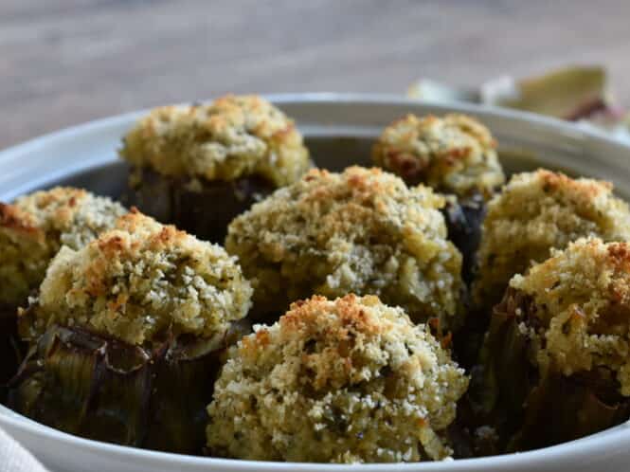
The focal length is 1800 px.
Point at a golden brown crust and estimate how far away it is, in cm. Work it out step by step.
Position in the image: (337, 388)
Edge pixels: (215, 397), (465, 377)
Apparent size = √((465 - 215)² + (397 - 377)²) = 251 px
Physical size ≈ 6.2 cm
Depth = focal length × physical size / apparent size = 1800 × 6.2 / 251 = 44.5 cm
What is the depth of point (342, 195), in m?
0.513
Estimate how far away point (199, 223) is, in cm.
55.8
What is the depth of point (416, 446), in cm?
44.6
